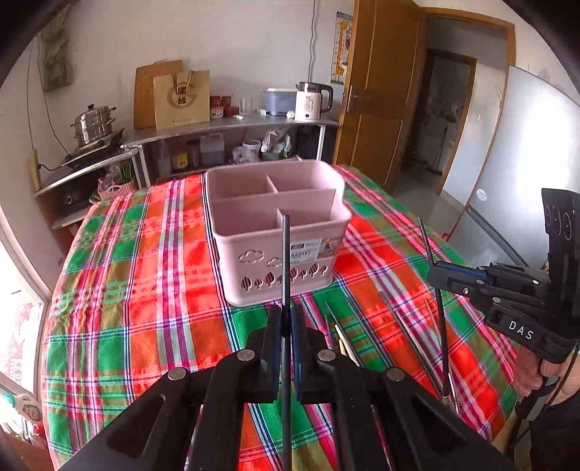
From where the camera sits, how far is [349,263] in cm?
32.8

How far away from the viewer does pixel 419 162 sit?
2914 millimetres

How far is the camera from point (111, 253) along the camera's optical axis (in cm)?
30.2

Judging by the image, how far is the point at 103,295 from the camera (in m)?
0.242

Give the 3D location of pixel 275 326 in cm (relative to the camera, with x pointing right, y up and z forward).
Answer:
(-0.5, -3.3, 9.6)

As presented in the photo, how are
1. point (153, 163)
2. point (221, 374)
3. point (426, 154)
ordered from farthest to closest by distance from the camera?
point (426, 154) > point (153, 163) > point (221, 374)

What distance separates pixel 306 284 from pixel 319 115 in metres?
1.158

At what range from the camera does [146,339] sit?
8.36 inches

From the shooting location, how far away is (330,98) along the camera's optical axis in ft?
3.335

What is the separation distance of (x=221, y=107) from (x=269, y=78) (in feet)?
1.360

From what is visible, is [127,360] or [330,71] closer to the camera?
[127,360]

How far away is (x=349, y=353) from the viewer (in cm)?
22.8

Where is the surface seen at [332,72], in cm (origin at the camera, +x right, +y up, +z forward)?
(34.6, 138.6, 126.2)

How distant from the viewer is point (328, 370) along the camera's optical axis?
73 millimetres

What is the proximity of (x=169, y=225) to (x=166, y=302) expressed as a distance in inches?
6.77

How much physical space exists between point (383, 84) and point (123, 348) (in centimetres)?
172.4

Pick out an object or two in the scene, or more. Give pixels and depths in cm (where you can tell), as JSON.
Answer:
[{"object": "bright plaid cloth", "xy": [145, 290], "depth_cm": 26.2}, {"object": "thin black chopstick", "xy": [286, 261]}, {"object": "wooden door", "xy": [377, 108], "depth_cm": 118.0}, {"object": "steel steamer pot", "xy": [93, 125]}, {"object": "shelf", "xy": [224, 126], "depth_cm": 94.3}, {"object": "paper bag", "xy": [181, 98], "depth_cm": 87.1}]

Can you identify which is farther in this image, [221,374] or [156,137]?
[156,137]
